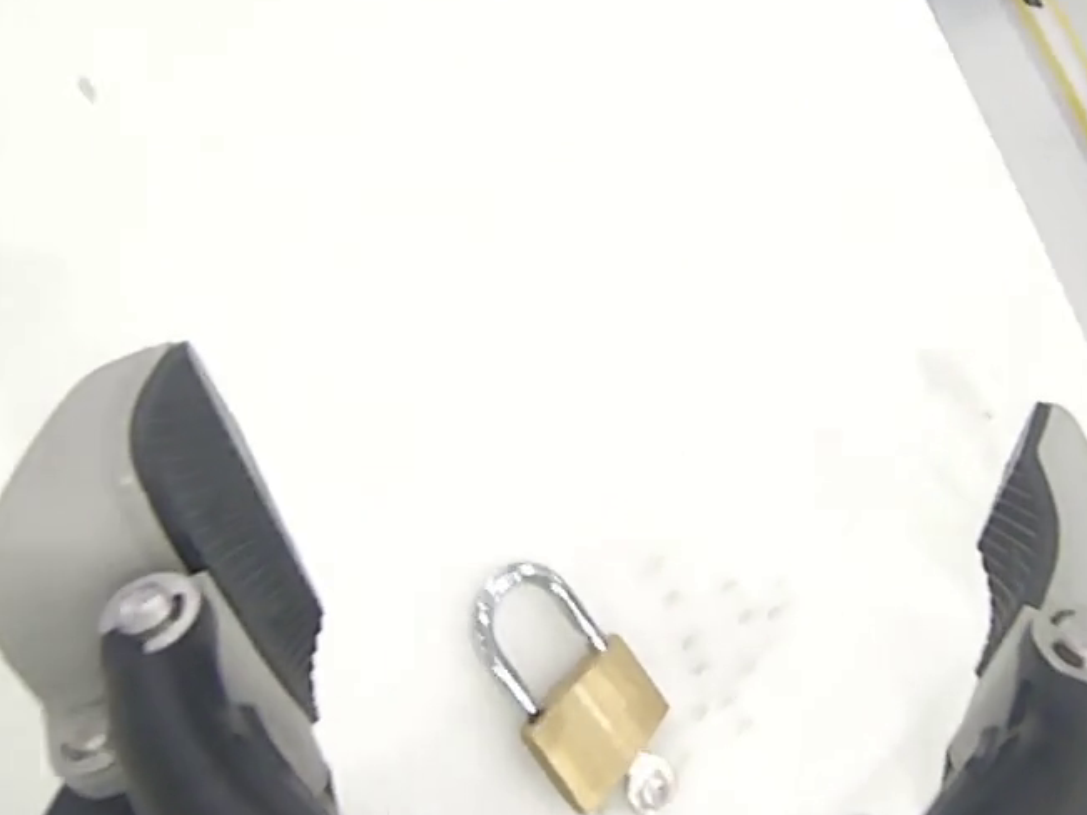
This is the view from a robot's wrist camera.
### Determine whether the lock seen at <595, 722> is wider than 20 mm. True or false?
True.

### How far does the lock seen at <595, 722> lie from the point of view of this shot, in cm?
25

